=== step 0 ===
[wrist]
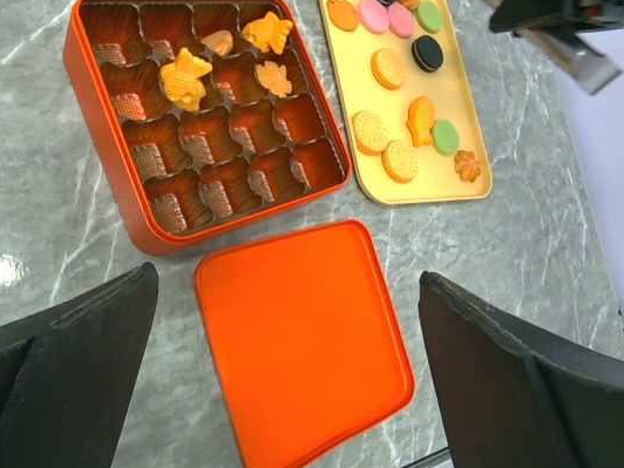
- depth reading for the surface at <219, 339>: 0.36 meters
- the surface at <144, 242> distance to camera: 0.33 meters
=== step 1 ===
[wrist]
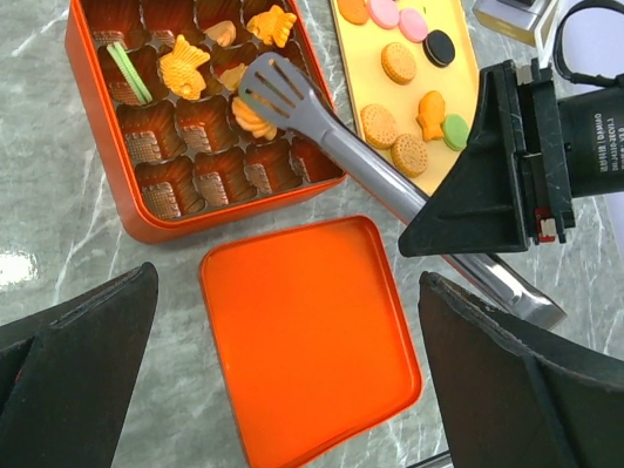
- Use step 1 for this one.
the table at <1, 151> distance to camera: 0.31 meters
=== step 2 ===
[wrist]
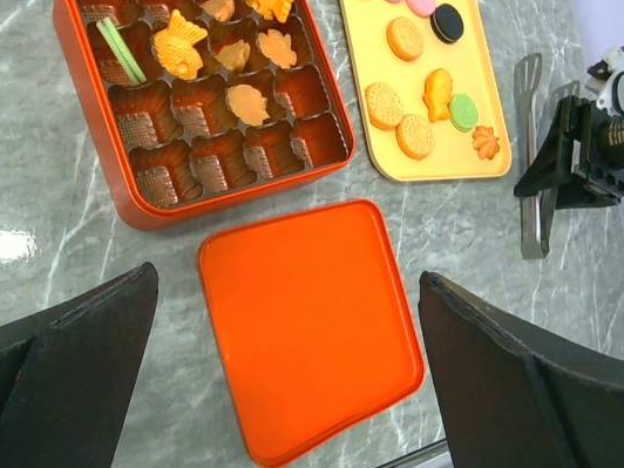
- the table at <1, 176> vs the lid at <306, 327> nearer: The table
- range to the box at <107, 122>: 0.28 meters
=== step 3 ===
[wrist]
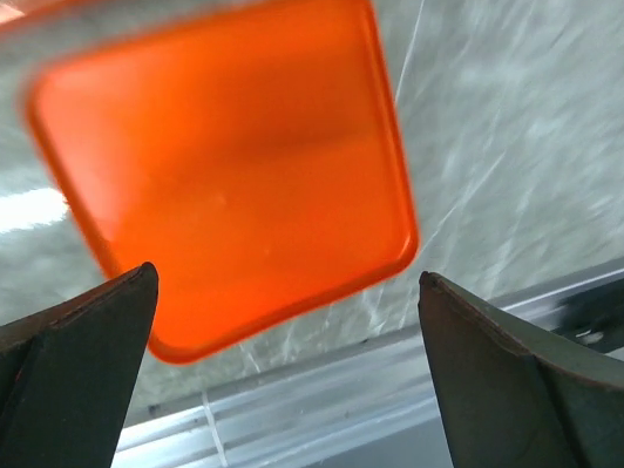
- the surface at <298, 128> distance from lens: 0.26 meters
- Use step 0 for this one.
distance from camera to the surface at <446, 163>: 0.56 meters
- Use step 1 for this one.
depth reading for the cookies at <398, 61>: 0.52 meters
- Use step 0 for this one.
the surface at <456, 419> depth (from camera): 0.12 meters
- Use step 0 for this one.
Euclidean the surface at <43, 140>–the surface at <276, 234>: 0.20 meters
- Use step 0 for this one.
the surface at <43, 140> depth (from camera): 0.32 meters
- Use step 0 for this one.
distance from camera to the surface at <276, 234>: 0.41 meters
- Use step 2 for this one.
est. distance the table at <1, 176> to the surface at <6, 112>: 0.04 meters
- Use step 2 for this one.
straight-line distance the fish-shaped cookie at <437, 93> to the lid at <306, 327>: 0.30 meters
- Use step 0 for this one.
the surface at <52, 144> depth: 0.33 meters
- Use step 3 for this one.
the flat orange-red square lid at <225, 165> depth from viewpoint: 0.26 meters
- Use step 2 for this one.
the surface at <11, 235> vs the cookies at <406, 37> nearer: The surface at <11, 235>
